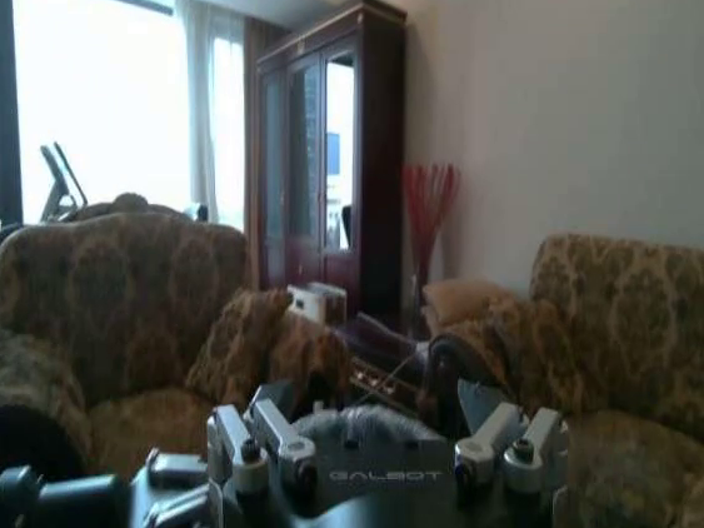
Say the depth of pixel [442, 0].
~274.4 cm
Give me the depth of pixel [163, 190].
~363.7 cm
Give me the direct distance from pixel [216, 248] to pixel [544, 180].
~176.2 cm
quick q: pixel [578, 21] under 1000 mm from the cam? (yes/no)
no
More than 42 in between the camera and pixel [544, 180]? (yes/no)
yes
